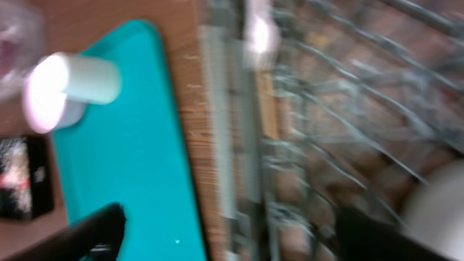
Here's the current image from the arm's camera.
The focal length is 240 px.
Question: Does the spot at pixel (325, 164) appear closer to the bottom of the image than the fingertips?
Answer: no

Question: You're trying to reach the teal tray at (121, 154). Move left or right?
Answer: left

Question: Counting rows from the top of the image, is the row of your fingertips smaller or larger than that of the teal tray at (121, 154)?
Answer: larger

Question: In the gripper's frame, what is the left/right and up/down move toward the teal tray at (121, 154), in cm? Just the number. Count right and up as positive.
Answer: -18.5, -13.2

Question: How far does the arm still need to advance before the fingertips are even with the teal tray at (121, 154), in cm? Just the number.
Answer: 26.9

